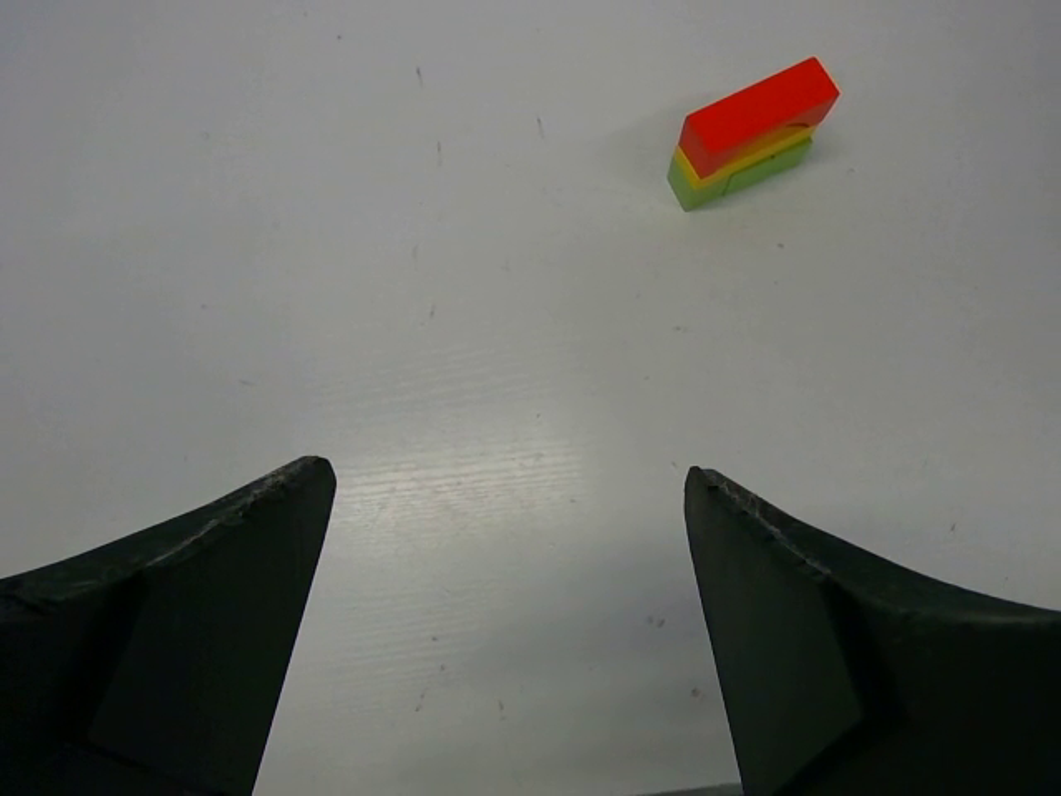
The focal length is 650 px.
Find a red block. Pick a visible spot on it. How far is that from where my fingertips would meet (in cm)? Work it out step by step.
Where the fingertips would meet: pixel (503, 477), depth ≈ 14.9 cm
Red block: pixel (793, 98), depth ≈ 32.6 cm
Forward = object depth - fingertip depth = 32.6 - 14.9 = 17.7 cm
Right of the fingertips ≈ 13.9 cm
Down from the fingertips ≈ -17.1 cm
Total distance = sqrt(forward^2 + right^2 + down^2) = sqrt(17.7^2 + 13.9^2 + (-17.1)^2) = 28.3 cm
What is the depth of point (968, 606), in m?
0.070
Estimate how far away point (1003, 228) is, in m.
0.370
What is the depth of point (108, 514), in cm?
37.1
